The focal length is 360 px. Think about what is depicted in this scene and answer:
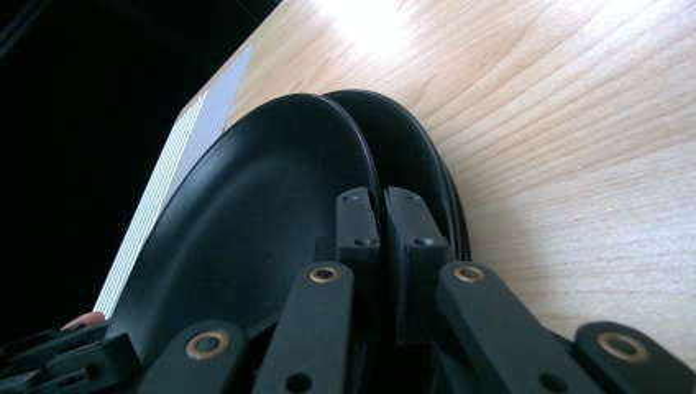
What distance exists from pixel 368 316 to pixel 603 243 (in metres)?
0.07

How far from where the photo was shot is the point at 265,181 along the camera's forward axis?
8.26 inches

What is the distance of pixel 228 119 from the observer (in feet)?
1.46

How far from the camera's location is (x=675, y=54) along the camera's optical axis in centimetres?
11.1

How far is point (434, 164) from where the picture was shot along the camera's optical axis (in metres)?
0.10

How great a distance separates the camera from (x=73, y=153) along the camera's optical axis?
120.7 cm

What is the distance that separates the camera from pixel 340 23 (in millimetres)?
317

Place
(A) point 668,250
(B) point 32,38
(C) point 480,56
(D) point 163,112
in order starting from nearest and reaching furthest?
(A) point 668,250 → (C) point 480,56 → (B) point 32,38 → (D) point 163,112

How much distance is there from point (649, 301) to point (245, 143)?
0.658ft

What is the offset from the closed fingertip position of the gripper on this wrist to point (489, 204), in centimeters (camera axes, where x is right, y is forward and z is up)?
(4.5, 2.3, 0.4)

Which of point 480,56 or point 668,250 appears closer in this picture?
point 668,250

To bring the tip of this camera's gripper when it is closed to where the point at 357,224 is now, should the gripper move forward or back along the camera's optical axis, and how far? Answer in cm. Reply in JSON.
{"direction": "back", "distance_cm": 2.6}

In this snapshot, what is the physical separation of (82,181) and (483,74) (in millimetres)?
1447

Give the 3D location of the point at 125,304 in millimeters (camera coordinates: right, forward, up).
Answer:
(-139, 222, -68)

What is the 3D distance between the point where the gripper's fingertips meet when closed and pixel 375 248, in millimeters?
36

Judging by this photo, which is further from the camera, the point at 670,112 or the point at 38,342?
the point at 38,342

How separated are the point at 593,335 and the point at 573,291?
0.181 ft

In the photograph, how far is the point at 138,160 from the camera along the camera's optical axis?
1362 millimetres

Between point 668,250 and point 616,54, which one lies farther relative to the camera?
point 616,54

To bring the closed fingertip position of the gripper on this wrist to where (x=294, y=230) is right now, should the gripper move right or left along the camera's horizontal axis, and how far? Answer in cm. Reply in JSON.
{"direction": "left", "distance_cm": 3.6}

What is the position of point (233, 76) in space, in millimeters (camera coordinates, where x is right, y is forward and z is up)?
(-169, 530, 179)

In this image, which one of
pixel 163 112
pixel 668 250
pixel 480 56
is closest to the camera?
pixel 668 250

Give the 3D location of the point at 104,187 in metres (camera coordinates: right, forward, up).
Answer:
(-0.877, 1.278, 0.031)

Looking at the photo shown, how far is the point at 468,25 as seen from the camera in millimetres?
189

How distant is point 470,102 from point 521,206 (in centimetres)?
6.1

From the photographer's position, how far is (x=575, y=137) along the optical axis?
12.3 centimetres

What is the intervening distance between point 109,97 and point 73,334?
1329mm
